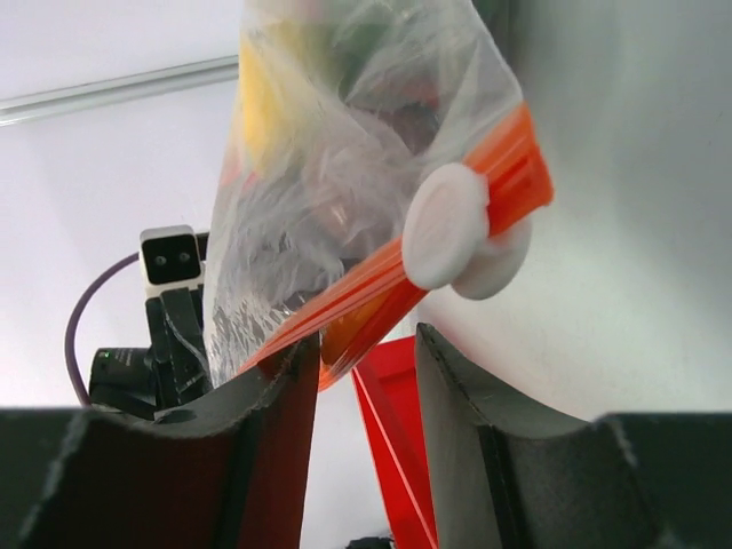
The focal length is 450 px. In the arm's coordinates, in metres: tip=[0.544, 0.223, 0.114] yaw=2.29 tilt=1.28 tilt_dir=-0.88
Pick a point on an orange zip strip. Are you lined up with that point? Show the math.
Orange zip strip: at (511, 172)
Where the gripper would land, going straight down: (612, 267)
Offset right in the picture ≈ 0.021 m (measured in the arm's xy plane; from this camera angle, the point appears left of the landing spot)
Offset up in the picture ≈ 0.072 m
Picture right, in the arm's axes = (cos(yaw), sin(yaw)) = (cos(2.29), sin(2.29)) = (-0.659, 0.752)
Picture up, in the arm's axes = (-sin(yaw), cos(yaw)) = (-0.752, -0.659)
Move = offset right * picture right + offset up * picture up = 0.021 * (-0.659, 0.752) + 0.072 * (-0.752, -0.659) = (-0.068, -0.032) m
Target = tip + move = (0.544, 0.223) + (-0.068, -0.032) = (0.476, 0.191) m
Distance to move = sqrt((-0.068)^2 + (-0.032)^2) = 0.075 m
Lined up (within 0.02 m)? 0.075 >= 0.02, so no
